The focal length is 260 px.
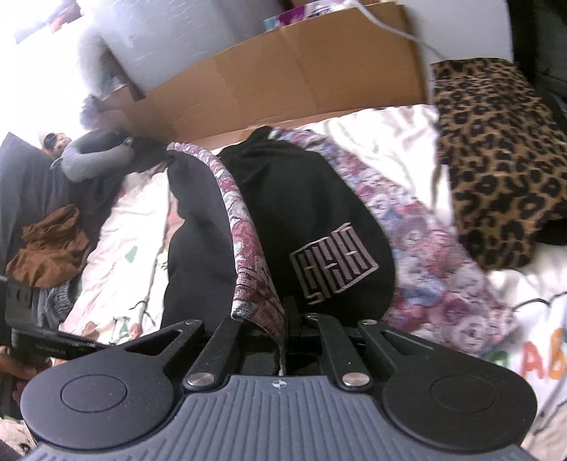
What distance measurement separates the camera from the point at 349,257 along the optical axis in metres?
0.291

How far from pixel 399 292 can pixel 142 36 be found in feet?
2.859

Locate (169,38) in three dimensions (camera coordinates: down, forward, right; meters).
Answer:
(-0.552, 0.515, -0.305)

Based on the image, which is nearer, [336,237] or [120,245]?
[336,237]

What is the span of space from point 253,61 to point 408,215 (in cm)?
48.0

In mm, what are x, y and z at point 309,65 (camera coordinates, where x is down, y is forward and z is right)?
(-358, 456, 61)

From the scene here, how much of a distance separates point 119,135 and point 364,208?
3.052 ft

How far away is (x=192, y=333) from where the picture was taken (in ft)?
0.256

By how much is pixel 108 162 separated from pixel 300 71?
63.7 cm

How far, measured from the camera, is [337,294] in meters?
0.275

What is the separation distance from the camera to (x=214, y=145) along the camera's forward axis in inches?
27.85

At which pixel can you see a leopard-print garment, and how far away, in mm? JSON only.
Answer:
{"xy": [496, 170], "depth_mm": 199}

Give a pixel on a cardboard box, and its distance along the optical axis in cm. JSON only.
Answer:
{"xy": [283, 78], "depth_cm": 50.8}

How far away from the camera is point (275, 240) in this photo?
0.355m

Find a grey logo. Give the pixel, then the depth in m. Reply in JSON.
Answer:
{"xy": [333, 262], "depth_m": 0.296}

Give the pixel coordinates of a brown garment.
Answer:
(49,244)

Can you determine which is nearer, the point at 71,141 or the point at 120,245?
the point at 120,245

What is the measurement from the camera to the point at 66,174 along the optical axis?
2.093 feet

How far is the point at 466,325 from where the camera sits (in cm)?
19.1

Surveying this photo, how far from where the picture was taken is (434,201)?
289mm
